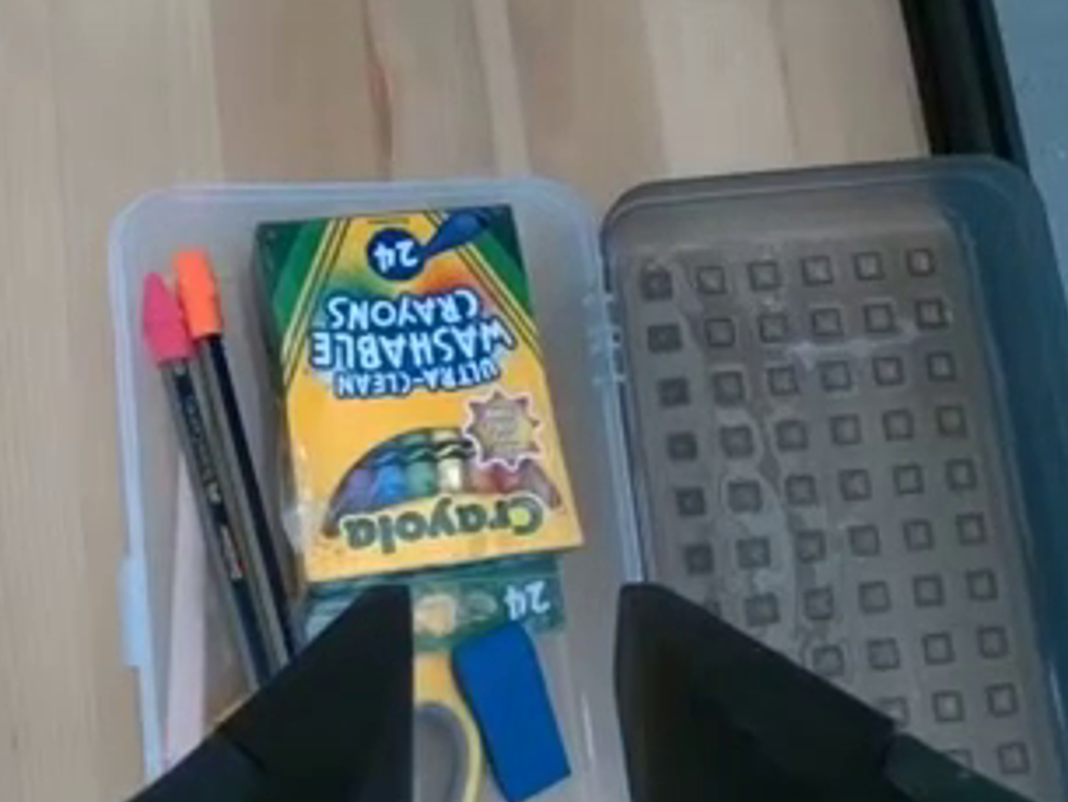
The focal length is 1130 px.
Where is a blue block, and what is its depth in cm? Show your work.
Position in the image: (502, 677)
Edges: (486, 635), (539, 794)
Apparent size = √((539 − 486)² + (794 − 635)²) = 168 px
True size ≈ 4.8 cm
Depth = focal length × true size ÷ apparent size = 1130 × 4.8 ÷ 168 = 32.3 cm
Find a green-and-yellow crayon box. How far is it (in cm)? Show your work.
Position in the image: (407, 351)
Edges: (395, 215), (443, 565)
Apparent size = √((443 − 395)² + (565 − 215)²) = 353 px
True size ≈ 9.7 cm
Depth = focal length × true size ÷ apparent size = 1130 × 9.7 ÷ 353 = 31.1 cm
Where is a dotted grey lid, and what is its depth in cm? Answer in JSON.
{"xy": [828, 509], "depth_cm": 34.5}
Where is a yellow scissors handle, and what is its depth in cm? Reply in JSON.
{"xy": [439, 705], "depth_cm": 30.6}
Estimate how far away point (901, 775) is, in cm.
6.8
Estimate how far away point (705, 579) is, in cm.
33.8
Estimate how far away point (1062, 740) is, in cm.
33.3
